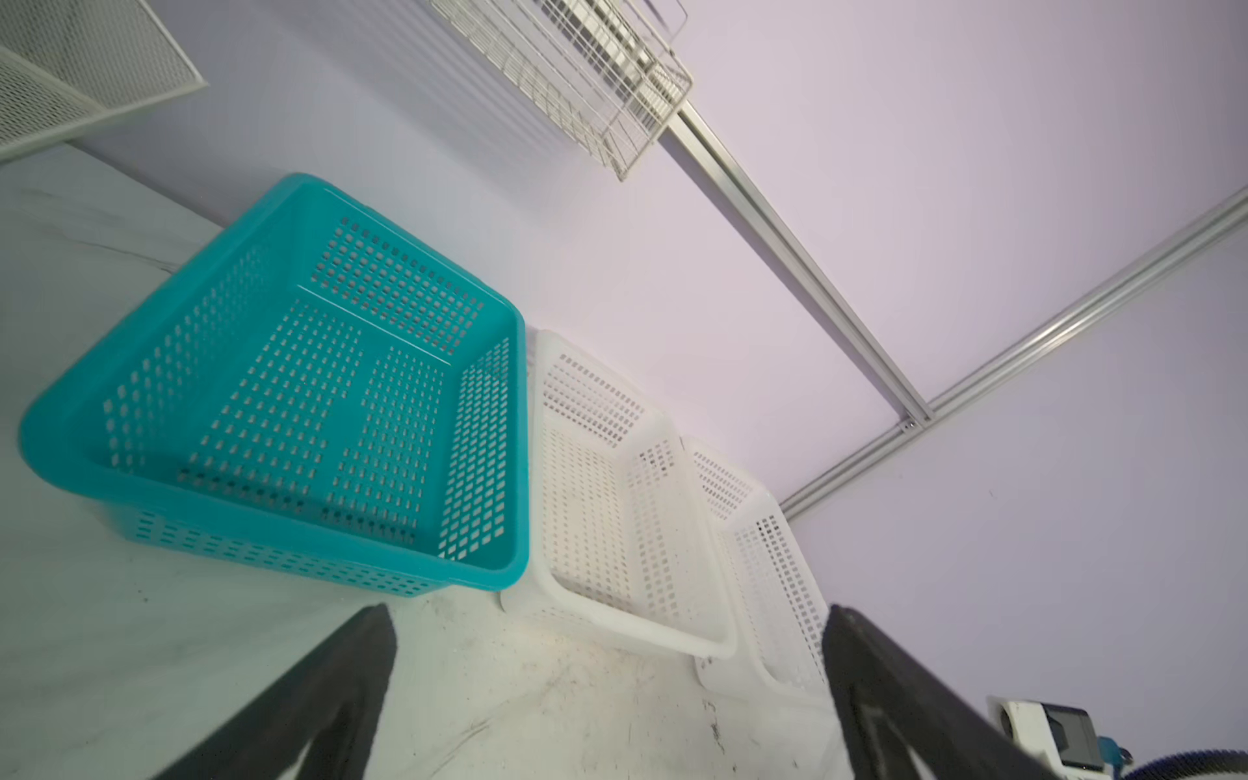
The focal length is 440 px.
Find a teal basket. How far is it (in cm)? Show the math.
Pixel: (288, 424)
Edges: (230, 559), (434, 252)
Apparent size = sqrt((434 - 230)^2 + (559 - 252)^2) = 369 px
Physical size ≈ 32.2 cm
Distance from the camera = focal length * physical size / apparent size = 440 * 32.2 / 369 = 38.4 cm
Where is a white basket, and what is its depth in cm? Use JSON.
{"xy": [621, 580], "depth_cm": 53.2}
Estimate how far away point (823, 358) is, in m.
0.73
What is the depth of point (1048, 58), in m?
0.50
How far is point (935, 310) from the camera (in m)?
0.70
